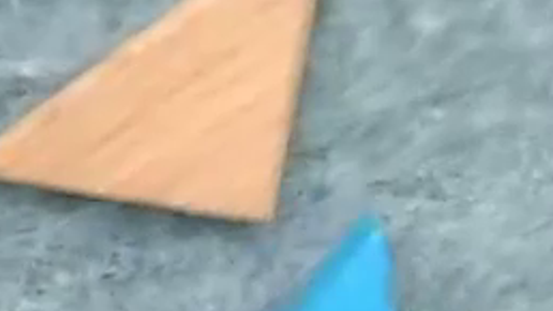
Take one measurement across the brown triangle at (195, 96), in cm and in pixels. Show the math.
Physical span: about 2.3 cm
Endpoints: (145, 28), (276, 204)
Apparent span = sqrt((276 - 145)^2 + (204 - 28)^2) = 219 px
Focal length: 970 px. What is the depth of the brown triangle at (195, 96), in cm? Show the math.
Depth = focal length * physical span / apparent span = 970 * 2.3 / 219 = 10.2 cm
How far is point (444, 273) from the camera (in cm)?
11.6
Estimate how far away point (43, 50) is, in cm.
10.8
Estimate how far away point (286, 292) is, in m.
0.118
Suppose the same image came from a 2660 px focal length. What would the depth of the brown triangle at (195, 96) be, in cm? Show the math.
Depth = focal length * physical span / apparent span = 2660 * 2.3 / 219 = 27.9 cm
